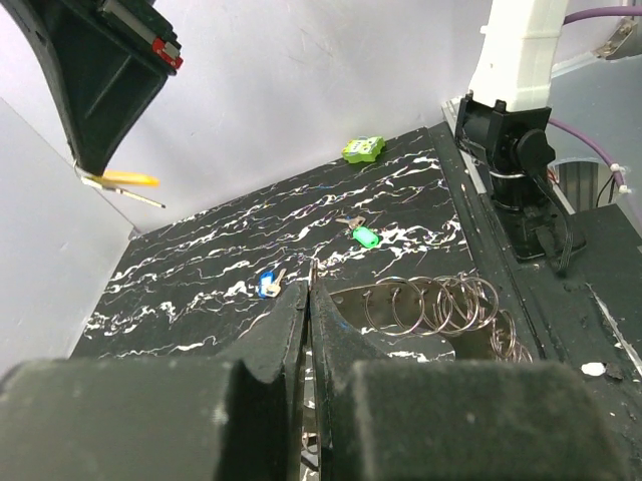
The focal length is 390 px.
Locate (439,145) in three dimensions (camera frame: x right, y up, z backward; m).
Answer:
(0.214, 0.166, -0.664)

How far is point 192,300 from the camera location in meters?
0.658

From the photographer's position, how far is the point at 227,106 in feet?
2.356

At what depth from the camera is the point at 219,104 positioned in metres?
0.715

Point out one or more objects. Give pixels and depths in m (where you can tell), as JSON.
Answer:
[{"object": "keyring", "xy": [433, 302]}, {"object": "green block", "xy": [363, 150], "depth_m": 0.698}, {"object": "orange-headed key", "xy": [125, 179], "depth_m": 0.266}]

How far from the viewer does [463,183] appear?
22.26 inches

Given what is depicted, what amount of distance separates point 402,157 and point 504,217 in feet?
0.759

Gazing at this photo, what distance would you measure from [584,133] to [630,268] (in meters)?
0.226

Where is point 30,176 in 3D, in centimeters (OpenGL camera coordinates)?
(-54.1, 12.8, -74.2)

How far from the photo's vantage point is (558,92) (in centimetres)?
60.0

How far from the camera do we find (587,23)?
1.988ft

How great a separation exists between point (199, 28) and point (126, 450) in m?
0.718

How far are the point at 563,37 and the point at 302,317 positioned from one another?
2.427 ft

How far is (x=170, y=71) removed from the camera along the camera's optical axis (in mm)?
241

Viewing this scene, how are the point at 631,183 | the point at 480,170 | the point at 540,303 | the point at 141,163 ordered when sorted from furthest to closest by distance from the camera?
the point at 141,163 → the point at 480,170 → the point at 631,183 → the point at 540,303

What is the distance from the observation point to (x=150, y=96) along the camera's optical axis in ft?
0.818

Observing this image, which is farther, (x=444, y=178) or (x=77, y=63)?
(x=444, y=178)

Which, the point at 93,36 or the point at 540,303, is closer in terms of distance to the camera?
the point at 93,36
